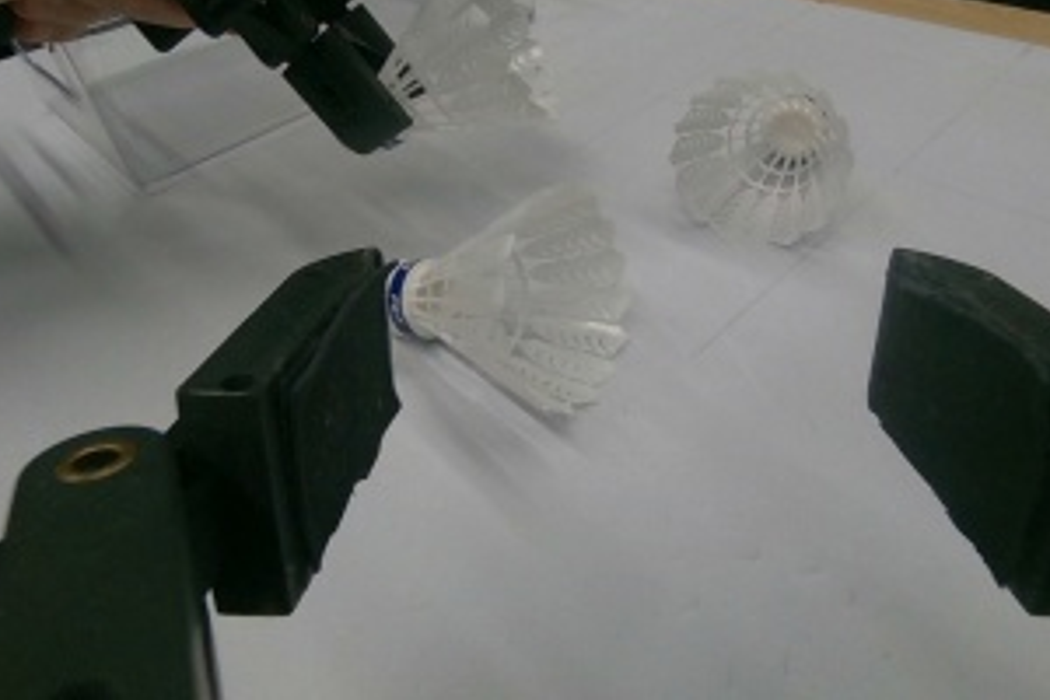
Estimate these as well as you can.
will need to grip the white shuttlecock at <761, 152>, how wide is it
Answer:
6.1 cm
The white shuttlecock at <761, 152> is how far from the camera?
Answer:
Maybe 26.4 cm.
